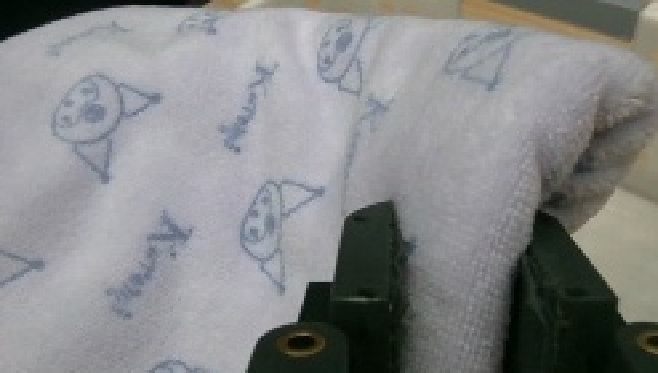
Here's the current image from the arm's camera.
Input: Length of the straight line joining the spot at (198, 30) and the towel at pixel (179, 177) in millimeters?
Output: 50
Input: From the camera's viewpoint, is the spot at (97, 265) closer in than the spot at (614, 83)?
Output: no
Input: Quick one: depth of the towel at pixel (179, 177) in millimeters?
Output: 152
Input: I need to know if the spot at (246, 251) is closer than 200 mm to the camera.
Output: yes
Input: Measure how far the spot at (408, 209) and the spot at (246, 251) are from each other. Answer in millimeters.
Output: 52
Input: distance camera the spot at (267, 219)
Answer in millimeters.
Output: 136
